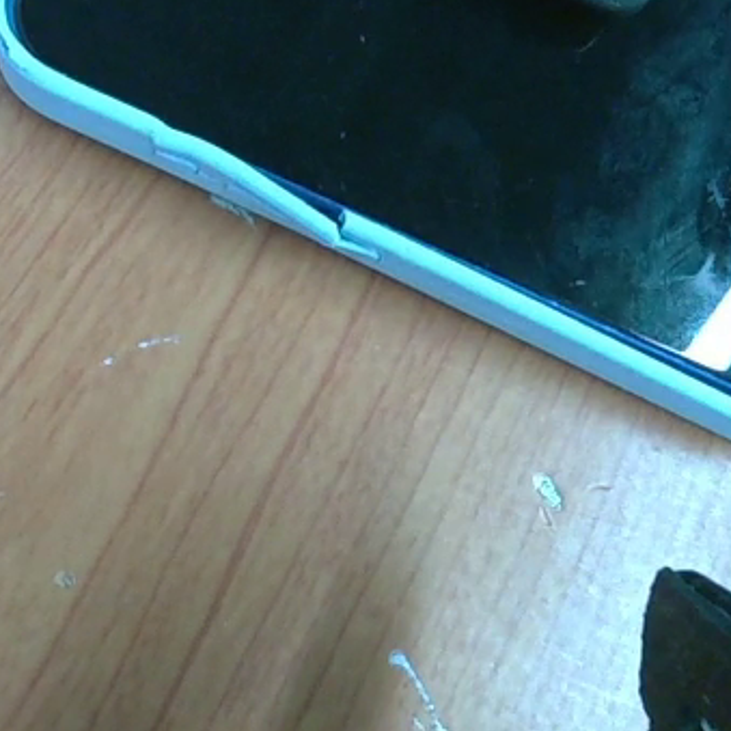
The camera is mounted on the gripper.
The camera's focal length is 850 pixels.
[request] Before approaching the phone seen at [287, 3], how far must I move horizontally and vertically to be lined up? Tell me briefly.
[reply] Move the gripper 0.1 centimeters left and 6.1 centimeters up.
[request] How far in front of the end effector tip, along its axis, is the phone? Tell me briefly.
[reply] About 7.0 centimeters, forward only.
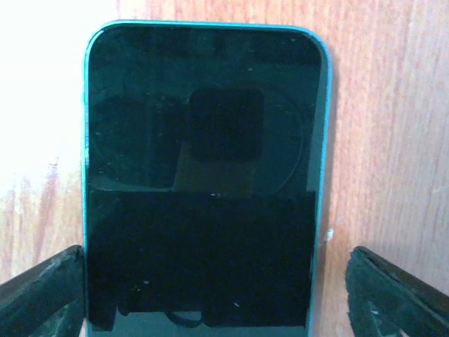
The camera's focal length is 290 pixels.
[request] Before approaching the phone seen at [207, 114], how far must I move horizontally and vertically to be lined up? Tell me briefly.
[reply] Move the gripper 0.3 centimeters left and 4.5 centimeters up.
[request] How far in front of the end effector tip, along its axis, is the phone? Tell me briefly.
[reply] About 1.1 centimeters, forward only.
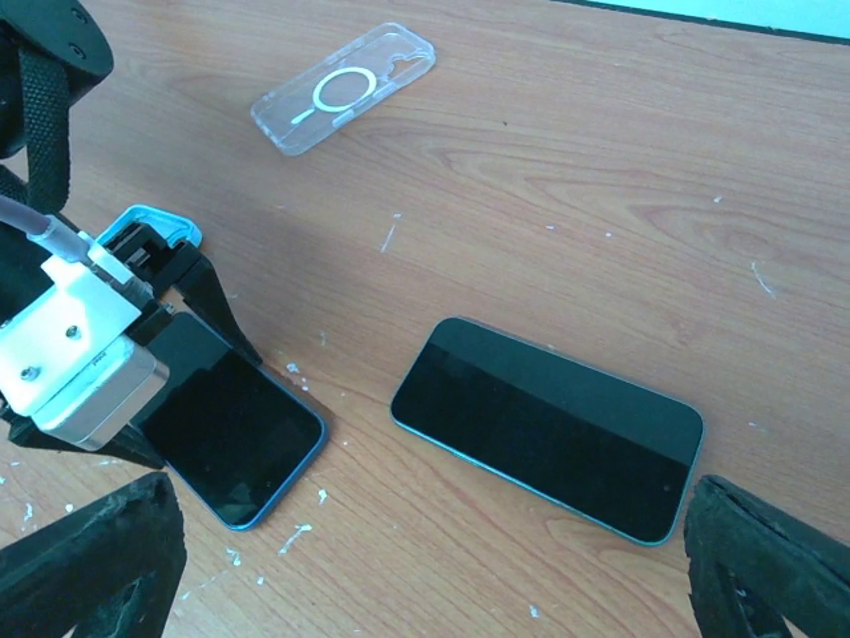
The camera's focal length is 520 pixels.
[request] How far in front of the end effector tip, along its axis, is the phone seen at [589, 439]? Tell me briefly.
[reply] About 12.7 centimeters, forward only.
